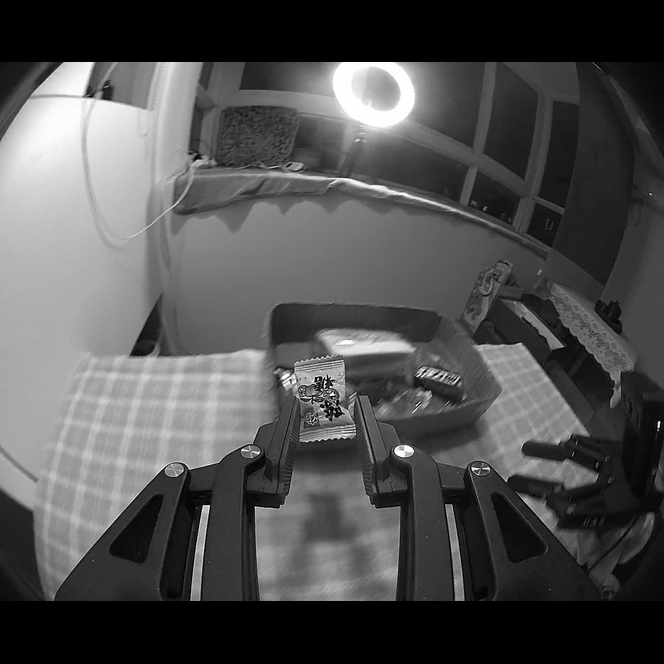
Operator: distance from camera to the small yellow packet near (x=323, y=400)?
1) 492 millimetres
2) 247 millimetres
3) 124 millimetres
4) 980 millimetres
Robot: 3
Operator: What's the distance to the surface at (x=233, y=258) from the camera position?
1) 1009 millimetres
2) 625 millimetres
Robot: 2
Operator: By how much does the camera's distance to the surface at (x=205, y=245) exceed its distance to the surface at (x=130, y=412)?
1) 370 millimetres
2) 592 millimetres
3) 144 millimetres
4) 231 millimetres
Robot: 1
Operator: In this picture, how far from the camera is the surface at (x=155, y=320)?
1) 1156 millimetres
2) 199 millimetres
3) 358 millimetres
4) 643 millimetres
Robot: 4
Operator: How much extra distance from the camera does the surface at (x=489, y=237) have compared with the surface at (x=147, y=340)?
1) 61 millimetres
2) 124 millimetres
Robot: 2
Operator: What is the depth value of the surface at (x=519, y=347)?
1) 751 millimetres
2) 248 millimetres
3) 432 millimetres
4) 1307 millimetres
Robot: 3
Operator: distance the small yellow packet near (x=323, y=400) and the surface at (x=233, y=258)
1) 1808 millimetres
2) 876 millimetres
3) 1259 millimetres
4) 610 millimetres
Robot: 4
